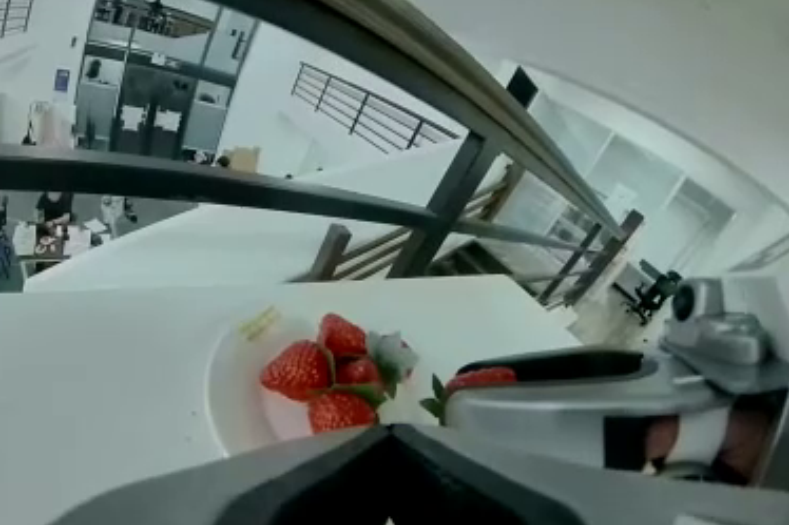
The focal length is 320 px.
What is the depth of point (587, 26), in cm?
263.6
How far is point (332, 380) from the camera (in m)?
0.162
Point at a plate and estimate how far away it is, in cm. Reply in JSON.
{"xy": [247, 416], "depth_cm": 15.2}
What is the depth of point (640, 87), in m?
2.450
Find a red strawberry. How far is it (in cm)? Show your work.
Location: (298, 372)
Endpoints: (279, 391), (324, 352)
Size in the image = √((324 − 279)² + (391 − 352)²) = 60 px
True size ≈ 3.2 cm
Depth = focal length × true size ÷ size in the image = 320 × 3.2 ÷ 60 = 17.1 cm
